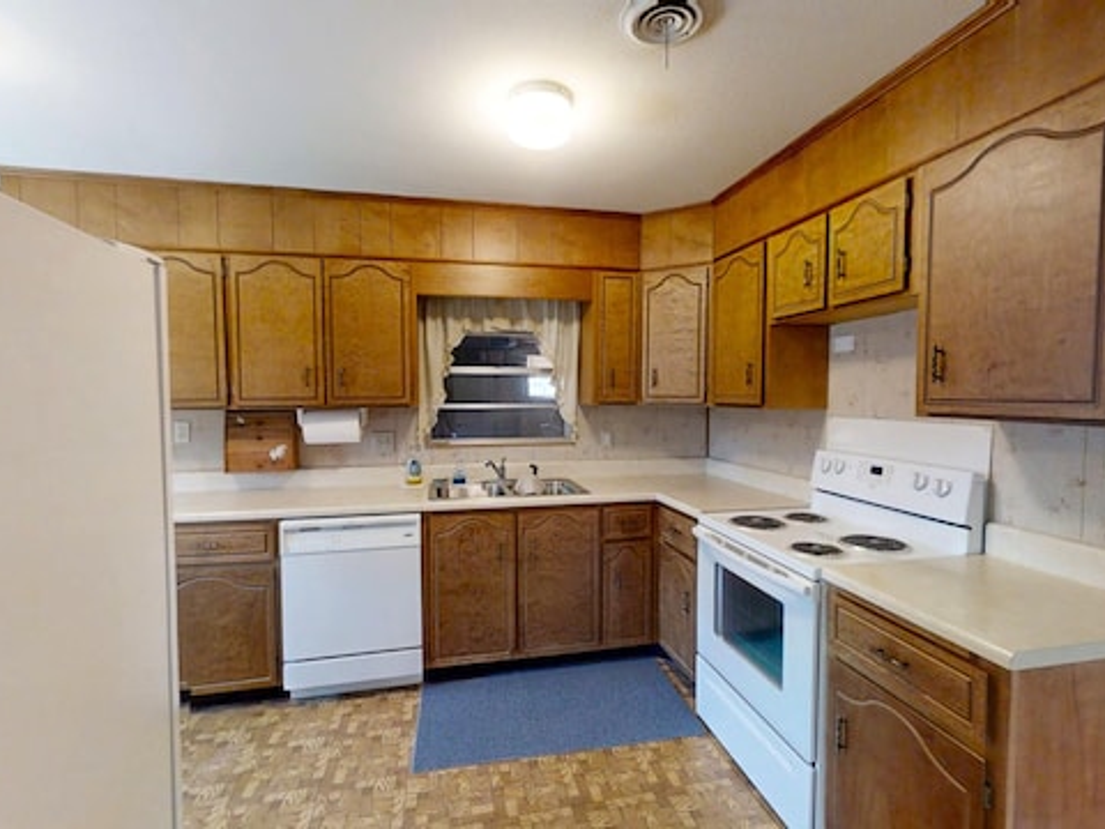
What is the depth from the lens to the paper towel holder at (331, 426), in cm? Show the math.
Edge pixels: (296, 423), (365, 423)
True span across the line of sight ≈ 35.8 cm
Apparent span = 365 - 296 = 69 px
Focal length ≈ 600 px
Distance = focal length · true span / apparent span = 600 · 35.8 / 69 = 311.3 cm
